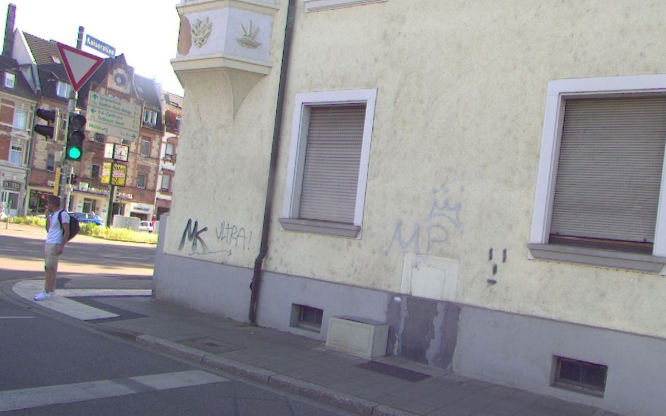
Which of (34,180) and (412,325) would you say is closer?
(412,325)

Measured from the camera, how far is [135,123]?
11.7 metres

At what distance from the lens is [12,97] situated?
56.7 metres

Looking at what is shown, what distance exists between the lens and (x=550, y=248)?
635 cm

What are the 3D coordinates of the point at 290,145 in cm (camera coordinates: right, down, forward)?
(-65, -93, 916)

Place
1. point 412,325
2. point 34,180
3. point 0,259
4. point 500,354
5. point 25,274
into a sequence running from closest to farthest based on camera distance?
point 500,354 < point 412,325 < point 25,274 < point 0,259 < point 34,180

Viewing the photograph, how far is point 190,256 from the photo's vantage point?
1030 cm

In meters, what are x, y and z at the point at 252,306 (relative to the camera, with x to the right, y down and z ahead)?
(-1.24, 1.48, 8.97)

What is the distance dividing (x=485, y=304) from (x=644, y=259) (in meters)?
1.93

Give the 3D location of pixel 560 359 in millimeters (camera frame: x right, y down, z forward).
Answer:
(2681, 1717, 6351)

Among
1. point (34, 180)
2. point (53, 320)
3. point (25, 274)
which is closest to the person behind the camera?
point (53, 320)

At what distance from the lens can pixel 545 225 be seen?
6.57 metres

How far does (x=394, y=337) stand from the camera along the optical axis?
7.53 meters

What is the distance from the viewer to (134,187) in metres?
66.3

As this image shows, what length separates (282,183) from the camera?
30.2ft

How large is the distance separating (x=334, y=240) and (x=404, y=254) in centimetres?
122

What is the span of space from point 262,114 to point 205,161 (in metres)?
1.48

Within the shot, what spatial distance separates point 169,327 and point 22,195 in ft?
186

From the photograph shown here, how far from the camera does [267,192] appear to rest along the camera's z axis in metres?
9.29

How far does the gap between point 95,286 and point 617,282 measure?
10.1 meters

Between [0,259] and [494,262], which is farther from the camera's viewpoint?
[0,259]

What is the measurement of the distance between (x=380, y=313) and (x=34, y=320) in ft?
15.7
